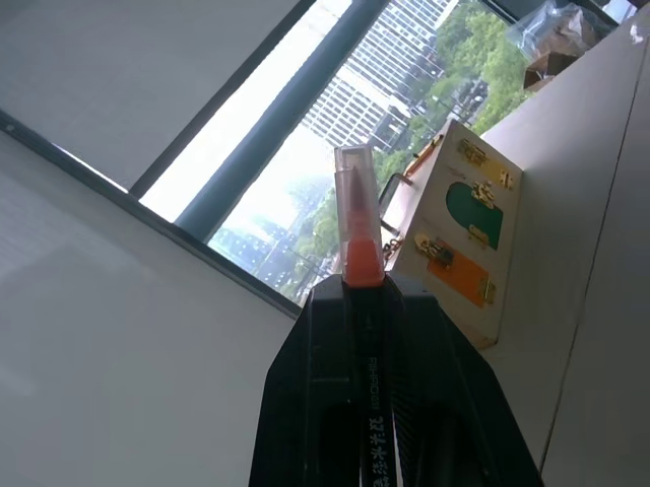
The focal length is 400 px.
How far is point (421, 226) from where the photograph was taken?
39.5 centimetres

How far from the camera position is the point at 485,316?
37.2 cm

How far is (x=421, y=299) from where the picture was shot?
0.076 meters

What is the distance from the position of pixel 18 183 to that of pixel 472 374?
0.750 meters

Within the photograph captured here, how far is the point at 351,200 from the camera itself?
0.315 feet

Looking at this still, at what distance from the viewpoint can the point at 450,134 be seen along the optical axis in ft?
1.593

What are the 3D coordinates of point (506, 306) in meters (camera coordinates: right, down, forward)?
(0.170, 0.058, 0.375)

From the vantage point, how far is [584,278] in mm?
311

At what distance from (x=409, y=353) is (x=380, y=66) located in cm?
142.2

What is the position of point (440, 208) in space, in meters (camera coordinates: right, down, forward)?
(0.120, -0.038, 0.417)

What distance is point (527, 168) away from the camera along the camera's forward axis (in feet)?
1.654

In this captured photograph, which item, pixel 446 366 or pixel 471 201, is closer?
pixel 446 366

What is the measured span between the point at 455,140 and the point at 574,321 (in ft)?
0.873

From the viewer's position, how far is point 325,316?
74mm

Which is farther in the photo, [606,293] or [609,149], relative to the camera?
[609,149]

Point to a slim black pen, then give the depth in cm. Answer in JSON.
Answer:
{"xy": [359, 212], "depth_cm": 9.5}

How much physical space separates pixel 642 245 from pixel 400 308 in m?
0.297
